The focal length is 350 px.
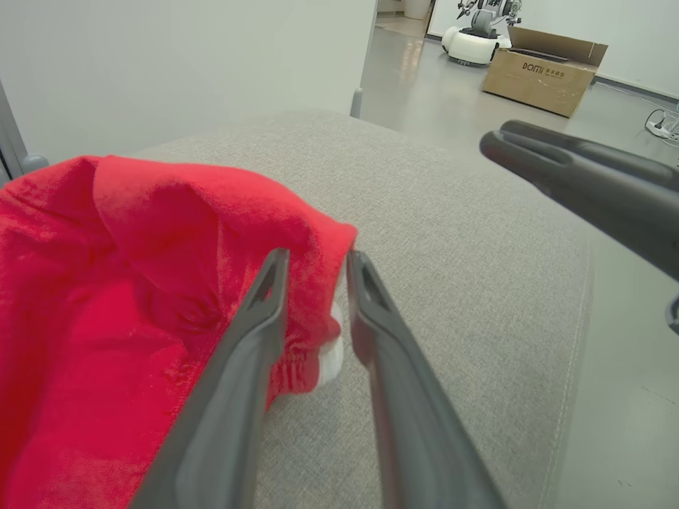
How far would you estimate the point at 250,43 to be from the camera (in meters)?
0.81

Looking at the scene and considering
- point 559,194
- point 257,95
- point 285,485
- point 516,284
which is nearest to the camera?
point 559,194

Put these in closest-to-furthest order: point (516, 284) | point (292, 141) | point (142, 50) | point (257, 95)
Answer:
point (516, 284)
point (292, 141)
point (142, 50)
point (257, 95)

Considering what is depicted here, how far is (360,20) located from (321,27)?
190 millimetres

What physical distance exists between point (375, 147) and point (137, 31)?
1.698 feet

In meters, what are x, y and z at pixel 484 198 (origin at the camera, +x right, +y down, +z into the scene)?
(0.175, -0.068, 0.439)

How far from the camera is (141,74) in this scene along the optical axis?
2.116 ft

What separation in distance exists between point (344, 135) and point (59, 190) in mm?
415

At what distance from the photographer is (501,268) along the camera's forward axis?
1.119 ft

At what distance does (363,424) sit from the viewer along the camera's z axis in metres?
0.20

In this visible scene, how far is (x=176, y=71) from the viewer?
701mm

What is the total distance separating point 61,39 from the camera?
51.0cm

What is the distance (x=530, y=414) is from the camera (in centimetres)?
24.6

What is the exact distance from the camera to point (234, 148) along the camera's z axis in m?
0.42

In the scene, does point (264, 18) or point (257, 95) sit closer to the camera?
point (264, 18)

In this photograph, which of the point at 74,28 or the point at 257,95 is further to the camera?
the point at 257,95

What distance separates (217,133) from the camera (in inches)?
17.48

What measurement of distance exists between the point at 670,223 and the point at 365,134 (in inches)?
17.81

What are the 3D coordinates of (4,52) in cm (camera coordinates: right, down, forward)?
(-51.4, -31.2, 45.7)

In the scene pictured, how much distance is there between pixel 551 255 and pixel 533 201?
0.11 metres

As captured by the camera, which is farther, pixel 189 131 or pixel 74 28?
pixel 189 131

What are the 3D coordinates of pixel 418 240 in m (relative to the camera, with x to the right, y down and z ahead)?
(0.074, -0.014, 0.339)

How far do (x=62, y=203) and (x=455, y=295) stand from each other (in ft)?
0.90
